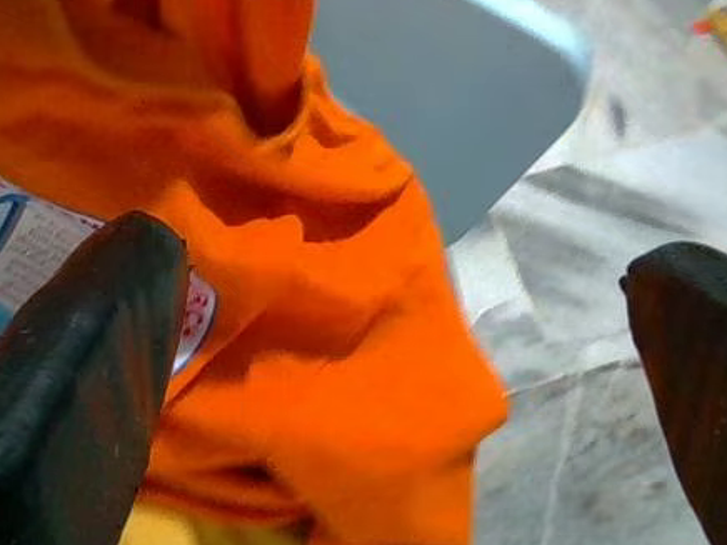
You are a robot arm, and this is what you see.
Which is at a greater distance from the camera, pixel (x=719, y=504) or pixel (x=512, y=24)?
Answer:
Pixel (x=512, y=24).
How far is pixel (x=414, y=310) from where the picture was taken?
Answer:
23.8 cm.
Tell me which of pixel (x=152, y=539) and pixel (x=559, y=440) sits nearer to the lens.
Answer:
Pixel (x=152, y=539).
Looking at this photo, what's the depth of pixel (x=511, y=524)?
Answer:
88.7 cm.
